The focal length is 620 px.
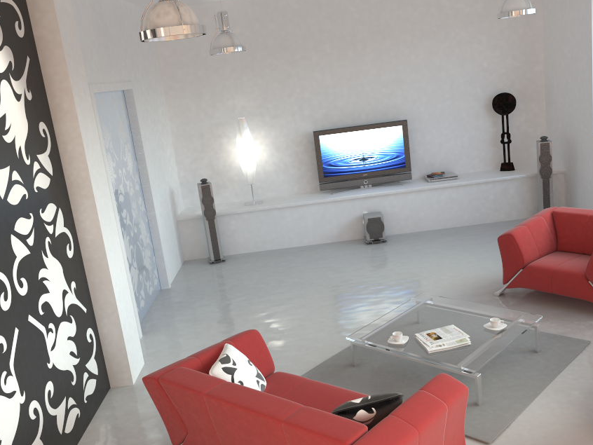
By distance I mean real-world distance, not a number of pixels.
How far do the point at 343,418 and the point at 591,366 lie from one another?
2558mm

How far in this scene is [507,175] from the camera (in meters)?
8.73

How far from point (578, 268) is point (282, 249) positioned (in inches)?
169

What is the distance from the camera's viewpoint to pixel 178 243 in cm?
872

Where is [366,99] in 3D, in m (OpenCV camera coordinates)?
(1.02, -1.79, 9.04)

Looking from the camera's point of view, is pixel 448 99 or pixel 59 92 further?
pixel 448 99

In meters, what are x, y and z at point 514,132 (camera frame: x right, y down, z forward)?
(3.24, -1.34, 9.16)

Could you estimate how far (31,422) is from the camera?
12.9 ft

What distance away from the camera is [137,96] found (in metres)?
7.48

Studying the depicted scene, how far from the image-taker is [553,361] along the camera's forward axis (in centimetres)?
482

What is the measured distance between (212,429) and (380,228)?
5.26 meters

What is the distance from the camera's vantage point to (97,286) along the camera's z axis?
203 inches

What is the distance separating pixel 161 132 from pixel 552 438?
634 cm

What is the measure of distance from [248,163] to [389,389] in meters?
4.84

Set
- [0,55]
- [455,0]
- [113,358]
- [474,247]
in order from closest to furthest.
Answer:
[0,55] < [113,358] < [474,247] < [455,0]

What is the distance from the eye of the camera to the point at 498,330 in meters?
4.80

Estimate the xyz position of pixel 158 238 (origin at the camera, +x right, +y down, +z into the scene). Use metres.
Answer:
(-1.70, 0.20, 7.68)

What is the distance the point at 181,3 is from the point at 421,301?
3.37 meters

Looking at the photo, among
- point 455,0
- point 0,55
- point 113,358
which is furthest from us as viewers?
point 455,0

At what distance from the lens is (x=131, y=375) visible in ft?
17.6

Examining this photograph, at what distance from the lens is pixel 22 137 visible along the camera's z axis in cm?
429

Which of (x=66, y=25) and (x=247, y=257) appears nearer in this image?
(x=66, y=25)

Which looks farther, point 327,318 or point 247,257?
point 247,257
